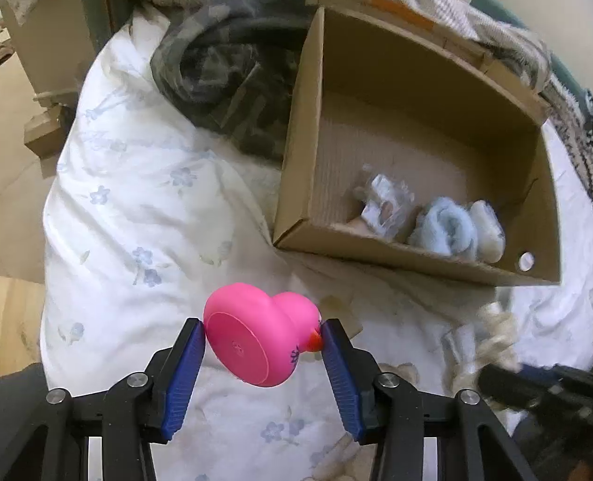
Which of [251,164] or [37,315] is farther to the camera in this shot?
[37,315]

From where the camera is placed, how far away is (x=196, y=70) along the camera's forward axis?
9.21 inches

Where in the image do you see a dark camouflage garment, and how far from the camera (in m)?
(218, 71), 0.229 m

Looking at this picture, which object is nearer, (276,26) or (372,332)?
(372,332)

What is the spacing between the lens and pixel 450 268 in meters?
0.188

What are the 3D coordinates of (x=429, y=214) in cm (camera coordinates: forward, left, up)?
(23.2, -11.7, 2.3)

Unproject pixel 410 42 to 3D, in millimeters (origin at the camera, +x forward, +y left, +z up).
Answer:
(189, -103, 167)

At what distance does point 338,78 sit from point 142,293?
26.2cm

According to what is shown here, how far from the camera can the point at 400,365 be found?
0.704 feet

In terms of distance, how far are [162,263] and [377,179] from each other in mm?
192

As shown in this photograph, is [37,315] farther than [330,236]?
Yes

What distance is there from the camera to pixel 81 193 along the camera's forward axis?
19.6cm

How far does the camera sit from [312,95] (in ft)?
0.516

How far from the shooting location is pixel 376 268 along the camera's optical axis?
23.6 cm

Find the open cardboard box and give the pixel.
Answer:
(298,128)

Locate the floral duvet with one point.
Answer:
[135, 192]

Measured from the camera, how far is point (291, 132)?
228mm

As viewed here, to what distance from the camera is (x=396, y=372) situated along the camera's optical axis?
0.694ft

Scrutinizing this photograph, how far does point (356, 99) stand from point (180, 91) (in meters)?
0.180

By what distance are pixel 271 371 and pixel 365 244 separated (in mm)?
93

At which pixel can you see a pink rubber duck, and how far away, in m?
(259, 340), 0.096 m
